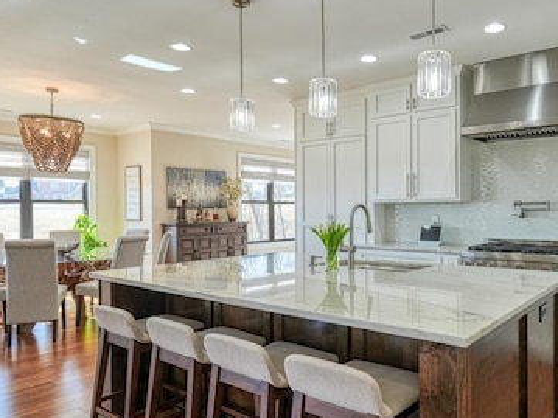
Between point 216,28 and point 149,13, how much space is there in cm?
47

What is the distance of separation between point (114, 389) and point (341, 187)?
3.03m

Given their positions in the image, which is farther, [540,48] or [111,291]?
[540,48]

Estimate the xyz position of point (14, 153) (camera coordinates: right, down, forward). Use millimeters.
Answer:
(-3592, -770, 7317)

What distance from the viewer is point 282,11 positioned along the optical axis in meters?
3.27

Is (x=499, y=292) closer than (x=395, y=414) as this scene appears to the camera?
No

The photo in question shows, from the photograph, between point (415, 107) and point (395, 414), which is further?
point (415, 107)

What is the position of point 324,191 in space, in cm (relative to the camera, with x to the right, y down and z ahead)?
(54, -19, 535)

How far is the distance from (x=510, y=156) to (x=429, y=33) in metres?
1.51

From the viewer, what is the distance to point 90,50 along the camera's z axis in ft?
14.1

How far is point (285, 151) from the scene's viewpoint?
32.1 feet

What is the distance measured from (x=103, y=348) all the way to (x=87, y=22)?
7.56 ft

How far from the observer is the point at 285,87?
5.24 metres

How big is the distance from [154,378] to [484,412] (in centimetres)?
157

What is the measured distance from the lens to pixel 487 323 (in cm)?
141

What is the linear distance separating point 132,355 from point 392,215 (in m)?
3.35

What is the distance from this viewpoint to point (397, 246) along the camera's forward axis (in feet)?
15.0

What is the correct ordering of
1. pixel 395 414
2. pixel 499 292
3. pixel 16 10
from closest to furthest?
1. pixel 395 414
2. pixel 499 292
3. pixel 16 10

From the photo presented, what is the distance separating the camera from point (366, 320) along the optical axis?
1533mm

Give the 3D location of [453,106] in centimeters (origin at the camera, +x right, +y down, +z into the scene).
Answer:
(164, -96, 421)

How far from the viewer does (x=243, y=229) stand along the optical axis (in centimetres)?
842

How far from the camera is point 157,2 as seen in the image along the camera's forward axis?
10.7 ft

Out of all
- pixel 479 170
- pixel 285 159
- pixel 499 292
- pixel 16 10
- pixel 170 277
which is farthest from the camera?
pixel 285 159
